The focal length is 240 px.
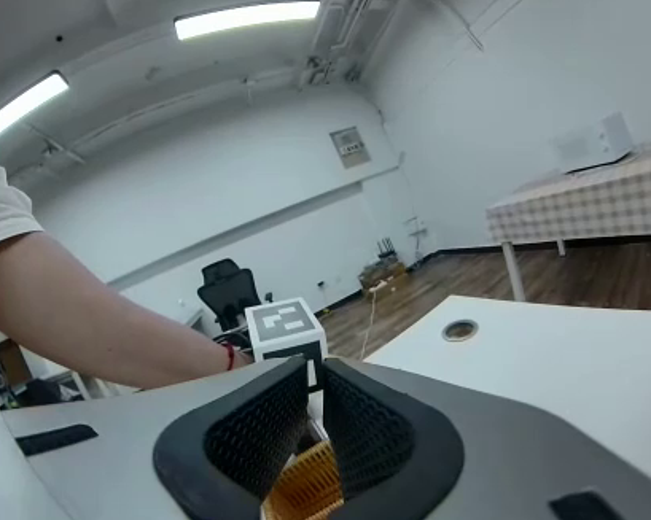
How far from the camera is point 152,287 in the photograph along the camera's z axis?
240.1cm

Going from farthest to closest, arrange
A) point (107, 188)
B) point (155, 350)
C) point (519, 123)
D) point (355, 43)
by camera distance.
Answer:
1. point (355, 43)
2. point (107, 188)
3. point (519, 123)
4. point (155, 350)

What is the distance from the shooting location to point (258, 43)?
6.433ft

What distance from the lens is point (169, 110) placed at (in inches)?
84.61

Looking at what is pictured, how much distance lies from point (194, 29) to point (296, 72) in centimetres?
150.8

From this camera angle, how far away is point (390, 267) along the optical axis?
117.53 inches

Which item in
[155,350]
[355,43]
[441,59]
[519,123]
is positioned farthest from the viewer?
[355,43]

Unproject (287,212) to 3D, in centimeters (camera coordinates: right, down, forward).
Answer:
(-46.2, -57.6, 284.0)

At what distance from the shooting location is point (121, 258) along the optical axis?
7.392ft

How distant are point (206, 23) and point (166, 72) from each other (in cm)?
103.0

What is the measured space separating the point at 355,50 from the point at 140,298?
412.2 cm

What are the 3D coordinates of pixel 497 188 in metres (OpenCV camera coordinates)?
(1.774, -0.696, 2.123)

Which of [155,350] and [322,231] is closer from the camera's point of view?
[155,350]

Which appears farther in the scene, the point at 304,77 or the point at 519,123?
the point at 304,77

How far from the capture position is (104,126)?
171.3 cm

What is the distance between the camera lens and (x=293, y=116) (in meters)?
2.78

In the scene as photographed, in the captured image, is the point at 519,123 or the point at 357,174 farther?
the point at 357,174

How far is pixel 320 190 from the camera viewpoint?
9.570ft

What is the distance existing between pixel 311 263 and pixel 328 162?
130.7cm

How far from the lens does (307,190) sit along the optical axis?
2.87m

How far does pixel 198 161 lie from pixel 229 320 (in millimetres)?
1864

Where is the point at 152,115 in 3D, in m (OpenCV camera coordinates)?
(-1.989, -1.631, 2.071)

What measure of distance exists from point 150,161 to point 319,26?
7.925 feet
